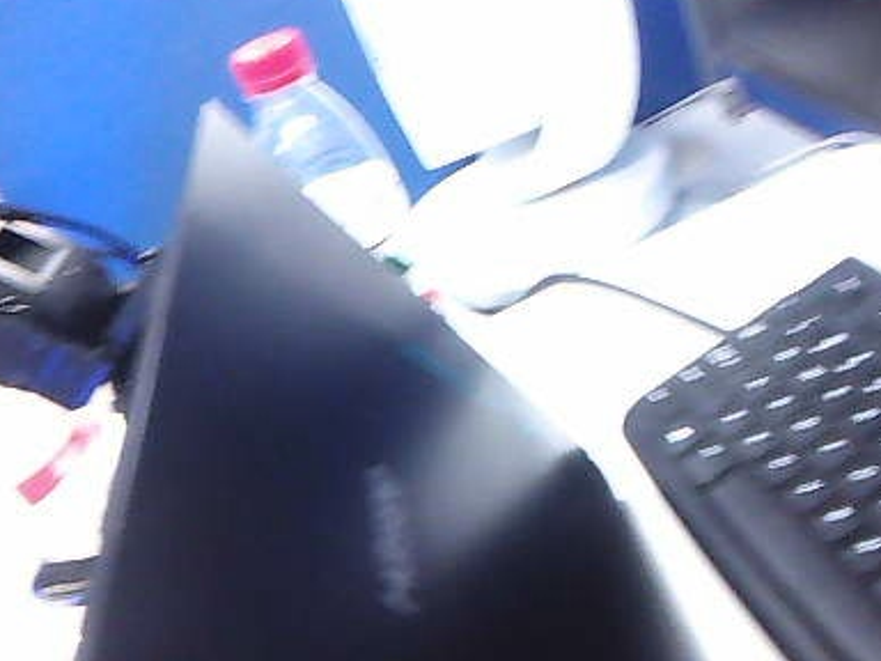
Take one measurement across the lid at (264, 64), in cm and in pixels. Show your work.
Physical size ≈ 3.5 cm
Endpoints: (234, 78), (307, 45)
Apparent size = √((307 - 234)² + (78 - 45)²) = 80 px
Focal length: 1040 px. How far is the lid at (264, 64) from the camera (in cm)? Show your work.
Distance = focal length × physical size / apparent size = 1040 × 3.5 / 80 = 45.5 cm
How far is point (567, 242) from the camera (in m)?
0.71
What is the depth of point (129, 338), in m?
0.46
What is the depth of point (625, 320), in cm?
58.0
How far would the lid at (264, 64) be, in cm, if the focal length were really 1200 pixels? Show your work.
Distance = focal length × physical size / apparent size = 1200 × 3.5 / 80 = 52.5 cm
